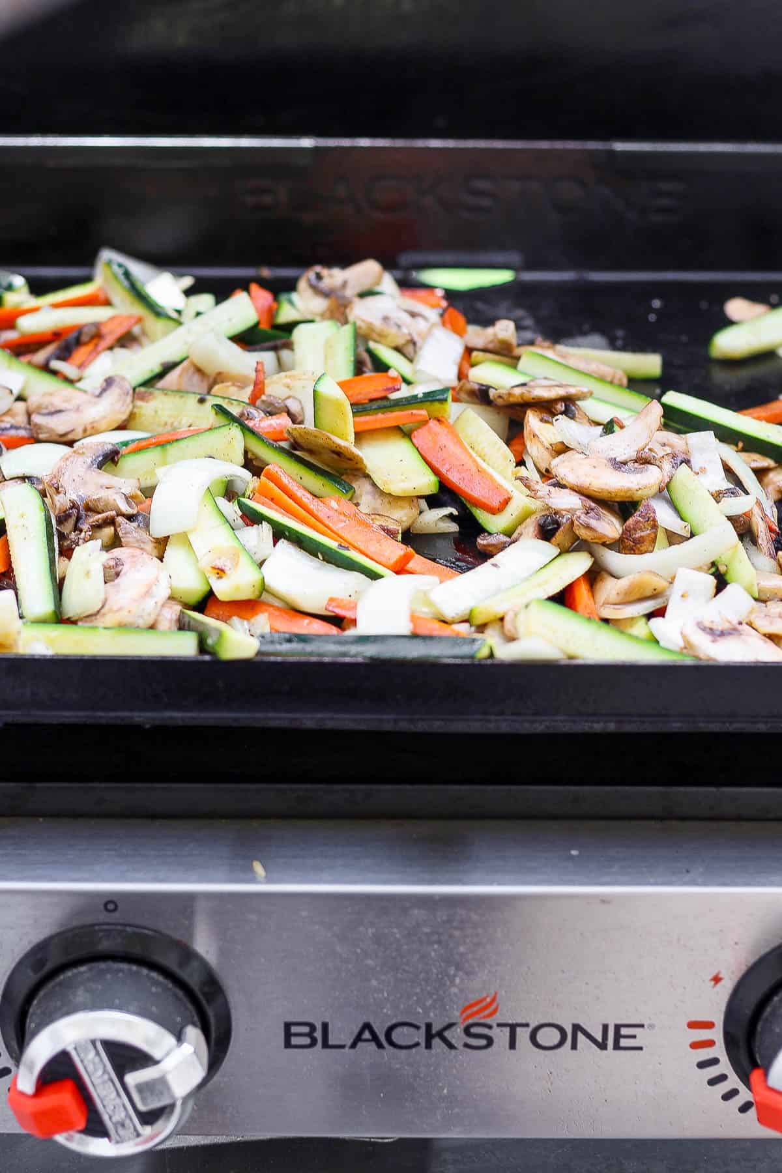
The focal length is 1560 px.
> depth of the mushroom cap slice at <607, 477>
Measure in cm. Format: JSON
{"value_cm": 56.3}
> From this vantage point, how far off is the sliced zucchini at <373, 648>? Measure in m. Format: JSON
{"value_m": 0.456}
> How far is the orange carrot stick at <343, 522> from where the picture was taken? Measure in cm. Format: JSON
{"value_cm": 55.7}
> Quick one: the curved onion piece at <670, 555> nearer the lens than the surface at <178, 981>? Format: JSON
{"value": false}
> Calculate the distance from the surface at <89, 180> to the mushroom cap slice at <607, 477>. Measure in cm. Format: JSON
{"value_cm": 32.7}
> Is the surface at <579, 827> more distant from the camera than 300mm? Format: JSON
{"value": true}
